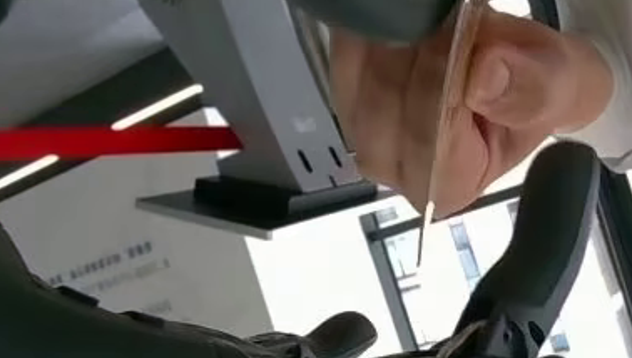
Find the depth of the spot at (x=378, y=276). 4.58 metres.
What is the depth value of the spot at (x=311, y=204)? 1.39 metres.
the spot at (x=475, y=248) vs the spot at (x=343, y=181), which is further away The spot at (x=475, y=248).
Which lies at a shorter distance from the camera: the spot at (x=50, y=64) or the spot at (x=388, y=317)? The spot at (x=50, y=64).
